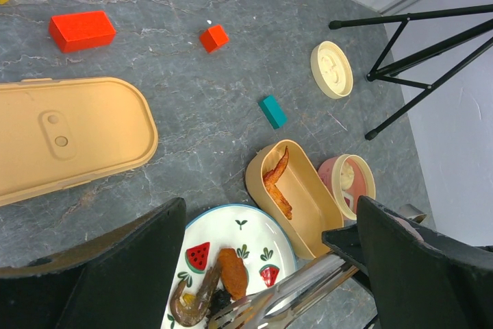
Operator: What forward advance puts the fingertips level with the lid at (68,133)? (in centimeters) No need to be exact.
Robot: The lid at (68,133) is 12 centimeters ahead.
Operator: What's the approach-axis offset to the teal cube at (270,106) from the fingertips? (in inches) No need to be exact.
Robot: The teal cube at (270,106) is 11 inches ahead.
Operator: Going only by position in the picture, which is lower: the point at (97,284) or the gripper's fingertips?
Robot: The point at (97,284) is lower in the picture.
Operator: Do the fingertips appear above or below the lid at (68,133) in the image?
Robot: In the image, the fingertips are below the lid at (68,133).
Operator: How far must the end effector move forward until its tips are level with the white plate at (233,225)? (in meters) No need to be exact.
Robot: About 0.10 meters along the axis.
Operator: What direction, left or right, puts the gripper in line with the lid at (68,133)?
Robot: I'd say left.
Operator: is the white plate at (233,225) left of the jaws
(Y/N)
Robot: Y
